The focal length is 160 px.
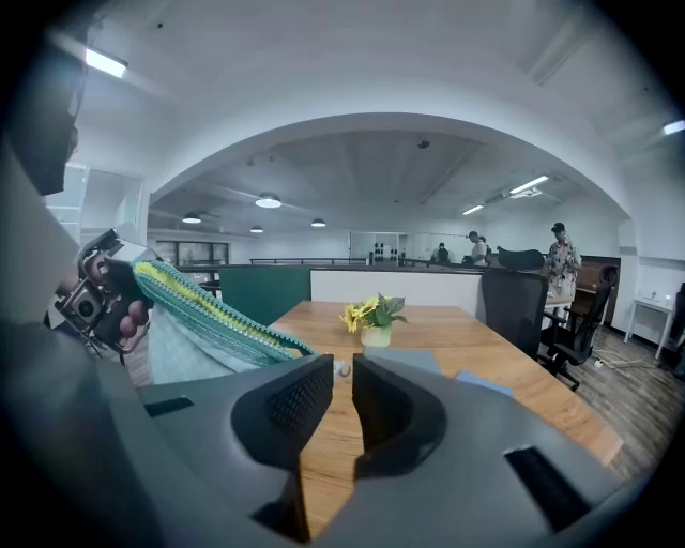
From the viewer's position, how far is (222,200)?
3.643 m

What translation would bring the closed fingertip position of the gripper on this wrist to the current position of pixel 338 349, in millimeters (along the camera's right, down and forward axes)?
(-7, 191, 399)

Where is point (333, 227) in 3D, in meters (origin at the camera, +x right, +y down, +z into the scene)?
(-0.298, -1.485, 4.860)

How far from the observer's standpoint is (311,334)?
604mm

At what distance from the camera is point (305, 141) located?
2358mm

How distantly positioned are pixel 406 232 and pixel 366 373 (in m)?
5.190

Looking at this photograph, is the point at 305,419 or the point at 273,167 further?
the point at 273,167

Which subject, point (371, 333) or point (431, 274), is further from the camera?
point (431, 274)

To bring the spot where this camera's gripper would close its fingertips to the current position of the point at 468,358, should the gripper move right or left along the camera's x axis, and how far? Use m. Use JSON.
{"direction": "right", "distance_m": 0.400}

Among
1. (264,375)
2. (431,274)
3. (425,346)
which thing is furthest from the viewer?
(431,274)

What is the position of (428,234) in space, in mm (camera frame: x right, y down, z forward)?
(2688, -1276, 4649)

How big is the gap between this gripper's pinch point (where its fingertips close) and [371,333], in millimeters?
427

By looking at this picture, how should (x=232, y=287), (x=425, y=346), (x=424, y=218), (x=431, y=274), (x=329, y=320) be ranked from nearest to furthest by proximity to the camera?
(x=425, y=346) → (x=329, y=320) → (x=431, y=274) → (x=232, y=287) → (x=424, y=218)

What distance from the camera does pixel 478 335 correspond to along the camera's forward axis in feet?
1.713

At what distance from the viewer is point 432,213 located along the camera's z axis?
455.3cm

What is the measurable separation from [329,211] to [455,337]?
16.189 ft

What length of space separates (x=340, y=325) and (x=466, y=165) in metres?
4.328

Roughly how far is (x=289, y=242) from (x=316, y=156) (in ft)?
9.115

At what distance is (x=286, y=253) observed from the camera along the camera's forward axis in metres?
4.991

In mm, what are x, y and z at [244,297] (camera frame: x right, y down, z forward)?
(-687, 150, 1021)

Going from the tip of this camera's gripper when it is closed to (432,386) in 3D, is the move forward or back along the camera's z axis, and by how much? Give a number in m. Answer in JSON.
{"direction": "back", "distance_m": 0.048}

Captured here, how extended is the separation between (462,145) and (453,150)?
0.235 m

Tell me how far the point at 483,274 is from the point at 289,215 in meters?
5.178

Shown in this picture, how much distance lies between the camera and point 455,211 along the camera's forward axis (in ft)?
14.484

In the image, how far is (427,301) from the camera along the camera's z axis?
90.4 cm

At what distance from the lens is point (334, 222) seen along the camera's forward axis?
4.851 meters

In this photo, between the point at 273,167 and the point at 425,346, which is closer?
the point at 425,346
